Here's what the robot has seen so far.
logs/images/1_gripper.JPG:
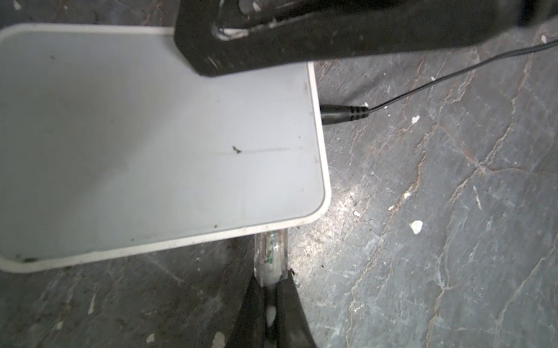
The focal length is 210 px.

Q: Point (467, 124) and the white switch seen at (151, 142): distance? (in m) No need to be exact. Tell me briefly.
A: Approximately 0.17 m.
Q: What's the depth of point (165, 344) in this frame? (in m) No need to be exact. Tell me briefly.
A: Around 0.09 m.
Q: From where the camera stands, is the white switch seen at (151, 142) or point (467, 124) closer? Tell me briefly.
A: The white switch seen at (151, 142) is the nearer one.
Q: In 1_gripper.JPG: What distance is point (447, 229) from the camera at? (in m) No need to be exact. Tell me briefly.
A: I'd estimate 0.13 m.
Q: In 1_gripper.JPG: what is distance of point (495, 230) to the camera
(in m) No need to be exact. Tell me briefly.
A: It's about 0.13 m away.
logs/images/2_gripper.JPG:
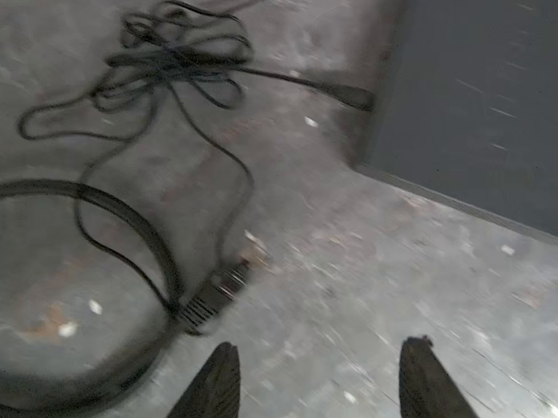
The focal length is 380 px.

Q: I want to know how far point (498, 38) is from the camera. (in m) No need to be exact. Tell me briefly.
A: It's about 0.15 m away.
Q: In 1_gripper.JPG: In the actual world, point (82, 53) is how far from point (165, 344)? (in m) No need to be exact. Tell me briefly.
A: My estimate is 0.11 m.
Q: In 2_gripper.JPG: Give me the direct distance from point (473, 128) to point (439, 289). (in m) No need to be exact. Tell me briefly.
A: I get 0.07 m.
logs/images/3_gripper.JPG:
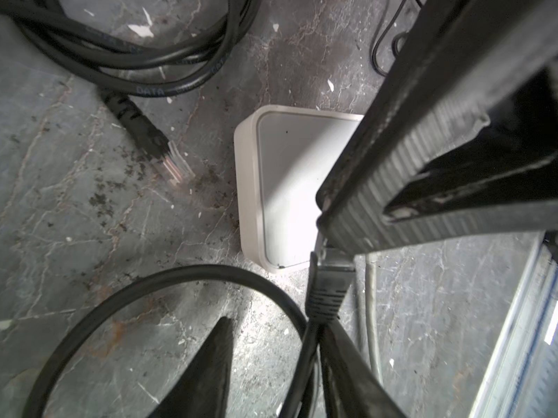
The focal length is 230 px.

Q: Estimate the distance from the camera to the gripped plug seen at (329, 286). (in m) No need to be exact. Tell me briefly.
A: The depth is 0.07 m.
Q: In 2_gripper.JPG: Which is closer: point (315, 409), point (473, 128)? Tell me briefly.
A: Point (473, 128) is nearer.
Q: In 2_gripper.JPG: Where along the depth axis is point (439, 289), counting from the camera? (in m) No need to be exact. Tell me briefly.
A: About 0.18 m from the camera.
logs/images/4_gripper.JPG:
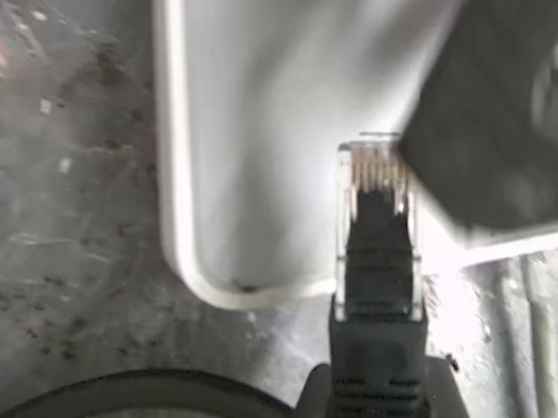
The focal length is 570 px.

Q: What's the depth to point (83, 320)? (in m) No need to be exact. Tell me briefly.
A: Its depth is about 0.13 m.
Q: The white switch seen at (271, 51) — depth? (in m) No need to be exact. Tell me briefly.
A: Estimated at 0.10 m.
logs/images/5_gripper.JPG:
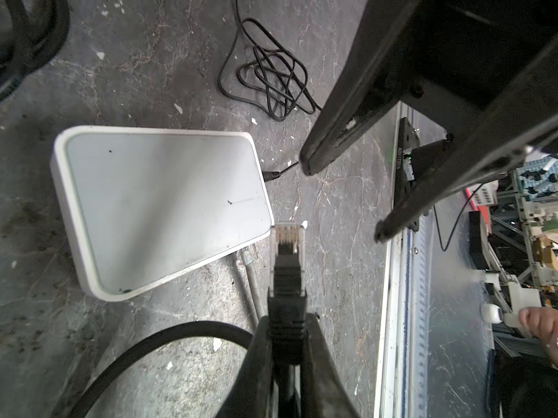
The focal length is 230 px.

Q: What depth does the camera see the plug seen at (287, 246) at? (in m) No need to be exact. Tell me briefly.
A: Roughly 0.08 m from the viewpoint.
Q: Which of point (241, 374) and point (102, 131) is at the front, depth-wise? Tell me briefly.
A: point (241, 374)
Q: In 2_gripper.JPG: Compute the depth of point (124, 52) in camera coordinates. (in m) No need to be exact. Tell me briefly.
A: It's roughly 0.19 m from the lens.
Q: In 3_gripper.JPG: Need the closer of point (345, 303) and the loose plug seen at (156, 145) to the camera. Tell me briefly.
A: It's the loose plug seen at (156, 145).
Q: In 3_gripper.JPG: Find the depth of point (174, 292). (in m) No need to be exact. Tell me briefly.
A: Maybe 0.12 m.
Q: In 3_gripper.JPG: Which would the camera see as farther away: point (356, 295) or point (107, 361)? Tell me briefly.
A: That would be point (356, 295).
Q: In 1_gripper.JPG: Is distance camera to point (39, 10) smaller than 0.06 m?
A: No.
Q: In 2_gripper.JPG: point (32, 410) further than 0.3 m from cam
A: No.
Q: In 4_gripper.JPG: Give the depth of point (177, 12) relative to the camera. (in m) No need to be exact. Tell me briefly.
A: The depth is 0.10 m.
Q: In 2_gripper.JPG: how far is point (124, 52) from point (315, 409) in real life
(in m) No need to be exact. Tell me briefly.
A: Just about 0.18 m.
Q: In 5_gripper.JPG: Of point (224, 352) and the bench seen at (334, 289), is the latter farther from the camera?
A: Yes.
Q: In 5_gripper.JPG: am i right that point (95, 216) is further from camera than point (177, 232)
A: No.
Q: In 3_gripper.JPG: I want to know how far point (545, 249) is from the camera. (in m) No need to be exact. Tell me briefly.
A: 0.28 m or so.
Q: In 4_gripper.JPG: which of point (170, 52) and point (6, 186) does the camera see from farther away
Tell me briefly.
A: It's point (6, 186).
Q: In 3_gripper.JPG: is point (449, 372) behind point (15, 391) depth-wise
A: Yes.
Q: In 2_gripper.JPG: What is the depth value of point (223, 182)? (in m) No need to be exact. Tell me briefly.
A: The camera is 0.19 m from point (223, 182).
